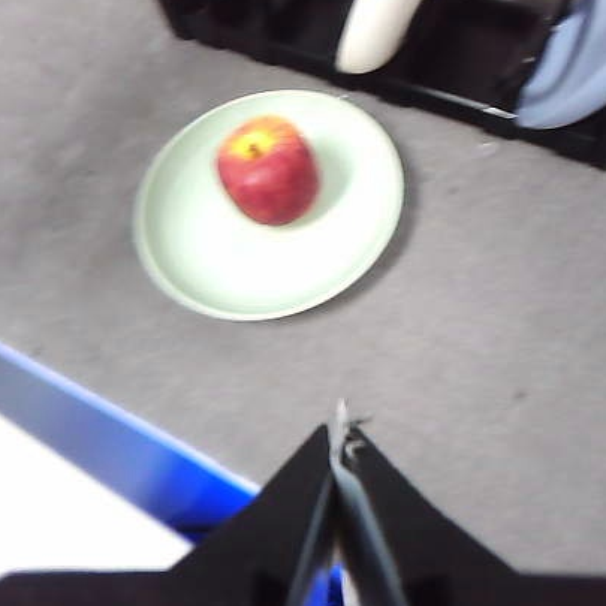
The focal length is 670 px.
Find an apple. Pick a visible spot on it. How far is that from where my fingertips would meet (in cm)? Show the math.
Where the fingertips would meet: at (339, 442), depth ~ 13.4 cm
Apple: at (265, 163), depth ~ 45.7 cm
Forward = object depth - fingertip depth = 45.7 - 13.4 = 32.3 cm
Right of the fingertips ~ -5.0 cm
Down from the fingertips ~ -12.6 cm
Total distance = sqrt(forward**2 + right**2 + down**2) = sqrt(32.3**2 + (-5.0)**2 + (-12.6)**2) = 35.0 cm
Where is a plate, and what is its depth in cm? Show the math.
Location: (219, 262)
Edge pixels: (144, 267), (392, 143)
Size in pixels = sqrt((392 - 144)**2 + (267 - 143)**2) = 277 px
True size ~ 20.5 cm
Depth = focal length * true size / size in pixels = 670 * 20.5 / 277 = 49.6 cm
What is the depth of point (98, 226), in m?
0.539
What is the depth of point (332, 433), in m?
0.126
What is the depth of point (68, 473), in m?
0.456
